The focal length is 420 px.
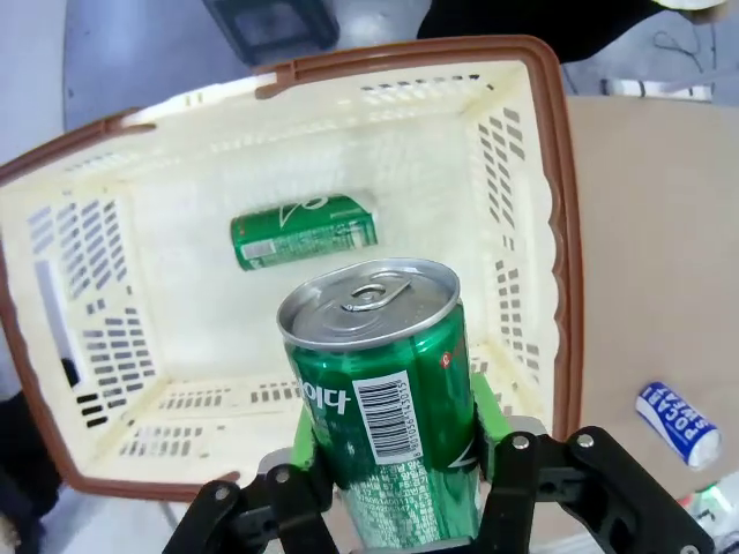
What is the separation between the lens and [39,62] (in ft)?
3.203

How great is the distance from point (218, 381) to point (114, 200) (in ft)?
0.731

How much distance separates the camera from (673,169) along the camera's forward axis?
0.380 meters

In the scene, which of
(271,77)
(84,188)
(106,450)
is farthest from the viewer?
(84,188)

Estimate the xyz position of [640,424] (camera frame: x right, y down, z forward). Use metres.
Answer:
(0.357, 0.186, 0.452)

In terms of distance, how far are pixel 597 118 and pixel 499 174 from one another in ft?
0.583

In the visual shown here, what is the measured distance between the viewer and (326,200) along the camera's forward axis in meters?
0.383

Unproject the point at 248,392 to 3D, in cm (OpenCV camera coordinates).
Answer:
(-12.0, 10.9, 39.4)

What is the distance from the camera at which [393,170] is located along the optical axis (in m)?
0.389

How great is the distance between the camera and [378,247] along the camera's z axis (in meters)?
0.406

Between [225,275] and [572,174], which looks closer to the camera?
[572,174]

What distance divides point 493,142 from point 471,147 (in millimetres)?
74

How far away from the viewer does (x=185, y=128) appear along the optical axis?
0.240 metres

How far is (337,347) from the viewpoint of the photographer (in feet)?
0.313

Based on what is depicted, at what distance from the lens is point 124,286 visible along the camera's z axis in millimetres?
382

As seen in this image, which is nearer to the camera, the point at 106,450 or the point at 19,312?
the point at 19,312

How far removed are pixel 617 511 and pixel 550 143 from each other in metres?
0.180

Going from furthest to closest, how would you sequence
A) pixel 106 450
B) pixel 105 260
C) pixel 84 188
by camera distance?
pixel 105 260, pixel 84 188, pixel 106 450

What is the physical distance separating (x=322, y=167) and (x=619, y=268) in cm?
33.5

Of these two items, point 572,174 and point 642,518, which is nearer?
point 642,518

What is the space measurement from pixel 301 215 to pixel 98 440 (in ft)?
0.908

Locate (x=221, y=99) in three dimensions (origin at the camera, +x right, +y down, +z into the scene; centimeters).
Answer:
(-7.9, -9.7, 19.8)

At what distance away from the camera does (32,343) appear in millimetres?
240
